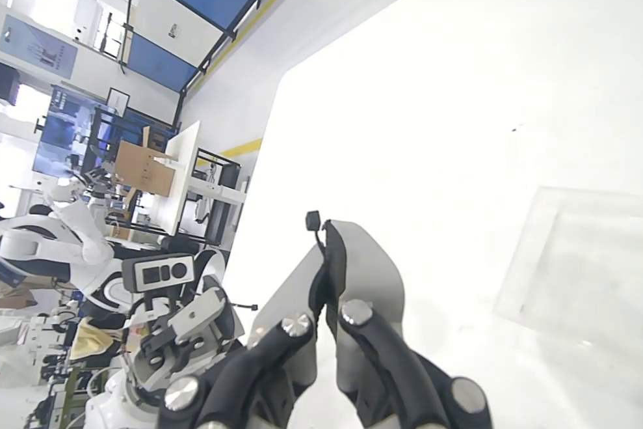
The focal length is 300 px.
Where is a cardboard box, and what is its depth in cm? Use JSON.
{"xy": [136, 168], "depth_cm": 150.3}
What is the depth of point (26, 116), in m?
3.754
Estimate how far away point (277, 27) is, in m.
2.417
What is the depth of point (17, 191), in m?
3.948
